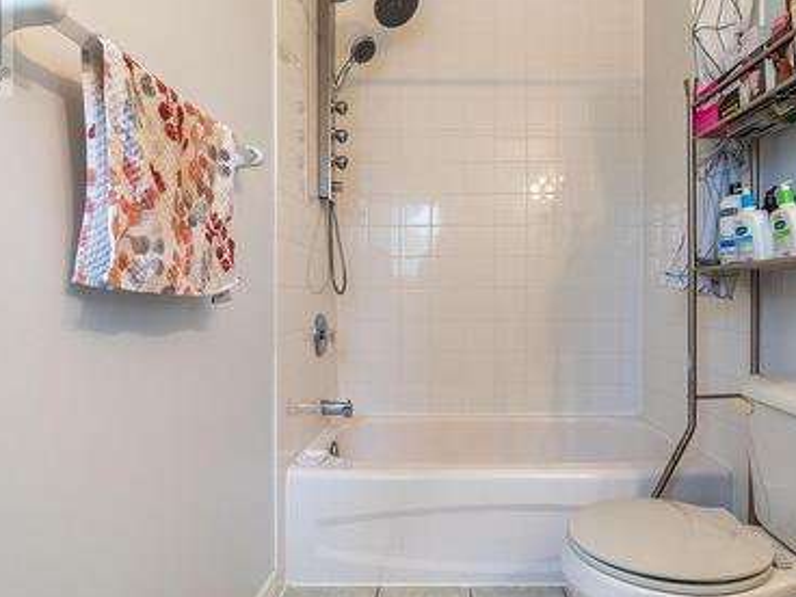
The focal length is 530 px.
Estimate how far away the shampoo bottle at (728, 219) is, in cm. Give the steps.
Opposite edges: (732, 185), (724, 263)
Actual span ≈ 20.2 cm
Apparent span = sqrt((732 - 724)^2 + (263 - 185)^2) = 78 px
Depth = focal length * actual span / apparent span = 530 * 20.2 / 78 = 137.3 cm
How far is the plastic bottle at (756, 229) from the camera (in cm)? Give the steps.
Opposite edges: (747, 189), (752, 260)
Actual span ≈ 16.8 cm
Apparent span = sqrt((752 - 747)^2 + (260 - 189)^2) = 71 px
Depth = focal length * actual span / apparent span = 530 * 16.8 / 71 = 125.4 cm
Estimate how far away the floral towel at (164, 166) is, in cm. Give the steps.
Opposite edges: (104, 38), (93, 287)
Actual span ≈ 35.8 cm
Apparent span = sqrt((104 - 93)^2 + (287 - 38)^2) = 249 px
Depth = focal length * actual span / apparent span = 530 * 35.8 / 249 = 76.2 cm
